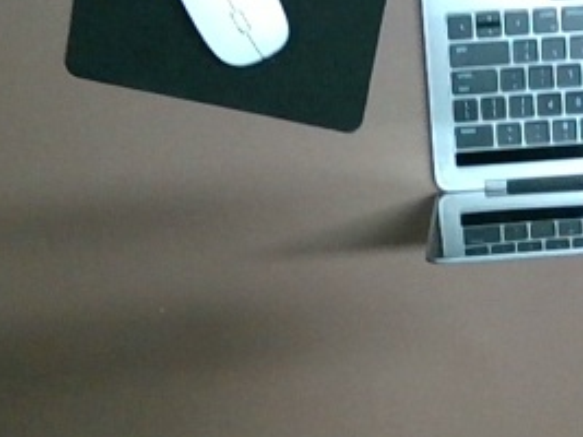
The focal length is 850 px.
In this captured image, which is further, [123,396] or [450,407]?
[123,396]

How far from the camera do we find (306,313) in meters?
0.610

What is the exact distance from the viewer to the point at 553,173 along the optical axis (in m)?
0.552

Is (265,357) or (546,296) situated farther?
(265,357)

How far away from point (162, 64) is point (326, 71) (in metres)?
0.111

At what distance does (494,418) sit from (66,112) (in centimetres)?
36.8

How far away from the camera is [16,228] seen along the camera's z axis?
24.91 inches

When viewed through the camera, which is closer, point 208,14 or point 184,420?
point 208,14

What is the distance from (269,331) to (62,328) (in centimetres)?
14.9

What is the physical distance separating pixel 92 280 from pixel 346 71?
234 millimetres

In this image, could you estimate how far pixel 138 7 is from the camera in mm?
581

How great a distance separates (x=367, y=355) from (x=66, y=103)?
0.889ft

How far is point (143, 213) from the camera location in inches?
24.19

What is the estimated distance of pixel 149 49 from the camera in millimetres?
587

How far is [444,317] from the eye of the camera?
1.947 feet

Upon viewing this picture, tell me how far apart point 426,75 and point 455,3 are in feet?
0.169

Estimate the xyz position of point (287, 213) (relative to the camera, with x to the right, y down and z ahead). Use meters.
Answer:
(-0.001, -0.004, 0.597)

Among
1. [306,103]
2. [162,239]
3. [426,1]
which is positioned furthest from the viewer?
[162,239]

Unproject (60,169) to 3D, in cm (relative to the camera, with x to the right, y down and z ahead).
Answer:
(-15.7, -3.5, 61.7)

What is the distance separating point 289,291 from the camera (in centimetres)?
60.9

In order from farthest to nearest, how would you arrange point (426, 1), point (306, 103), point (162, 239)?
point (162, 239) > point (306, 103) > point (426, 1)

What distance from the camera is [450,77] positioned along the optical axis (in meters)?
0.551

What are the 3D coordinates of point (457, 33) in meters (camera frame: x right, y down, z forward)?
(0.109, -0.122, 0.544)
